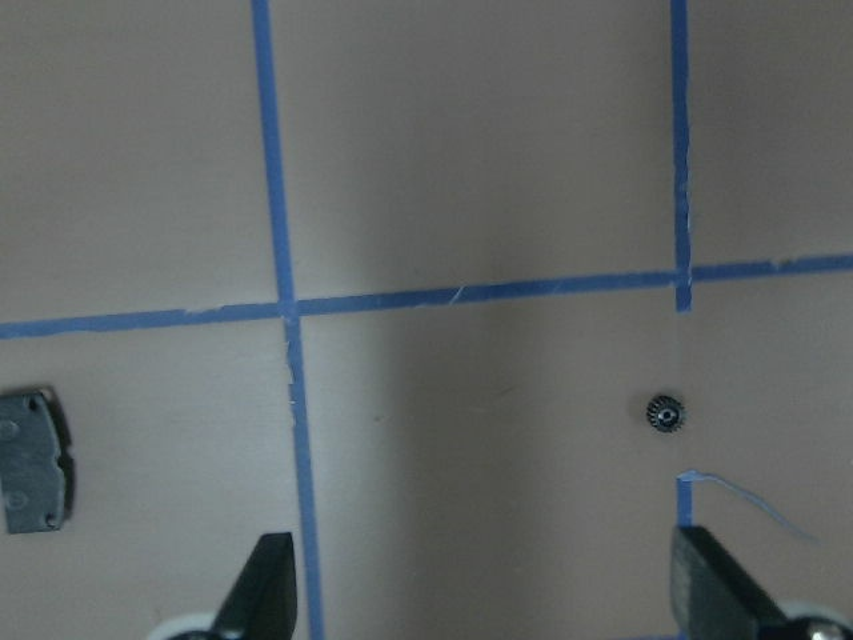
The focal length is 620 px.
Q1. How wide do my fingers need to spread to hold the small black toothed bearing gear?
A1. 0.9 in

Q2. i need the depth for the small black toothed bearing gear
A2. 15.2 in

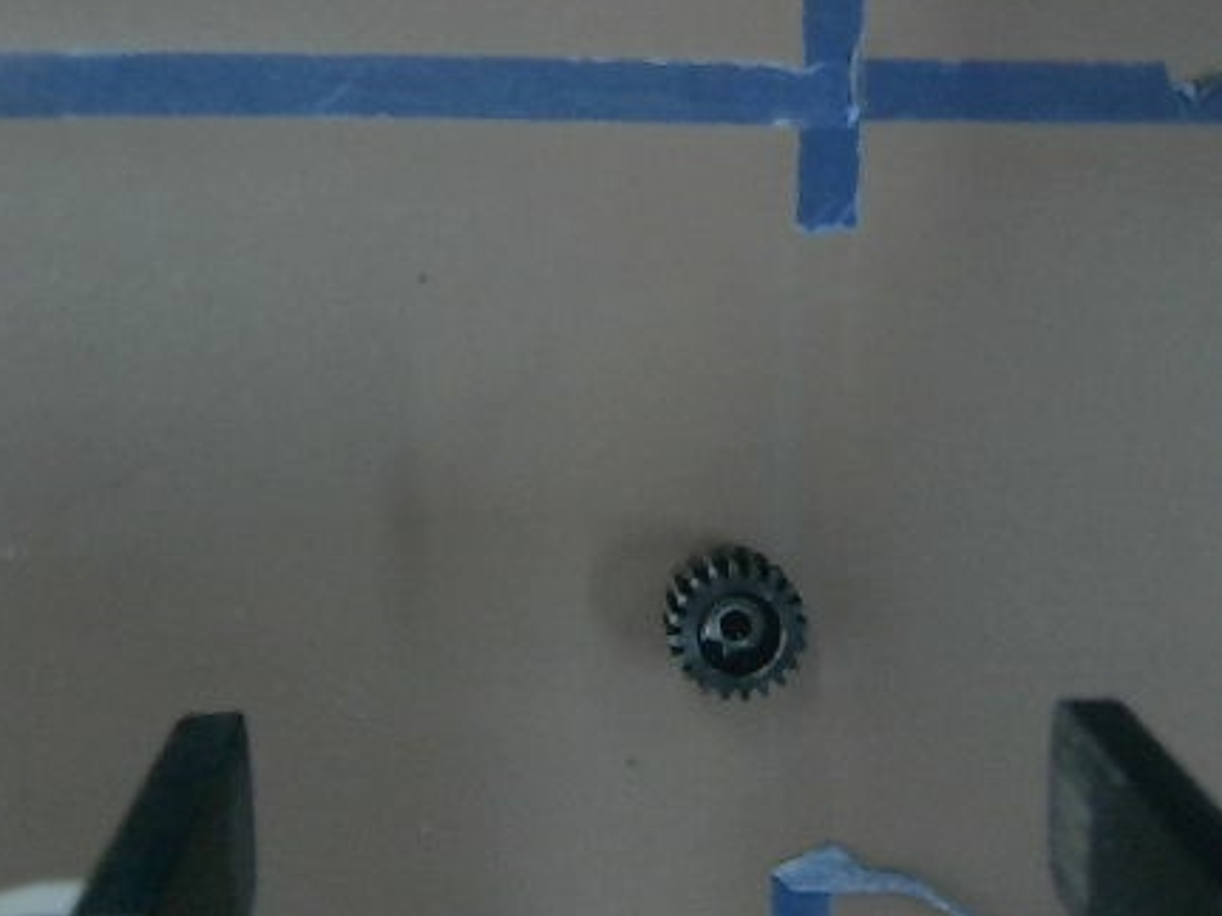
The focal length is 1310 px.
Q3. i need the depth for the small black toothed bearing gear
A3. 8.2 in

